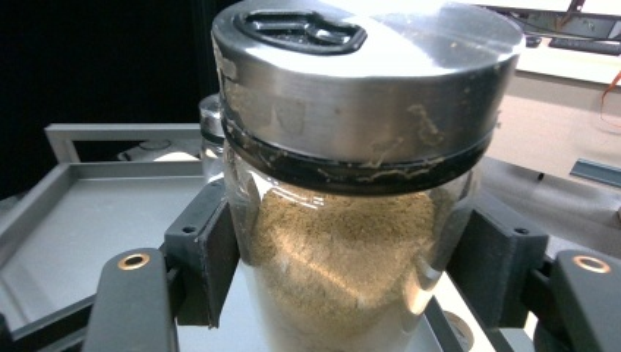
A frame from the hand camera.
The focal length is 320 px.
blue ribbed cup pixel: not visible
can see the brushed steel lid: yes
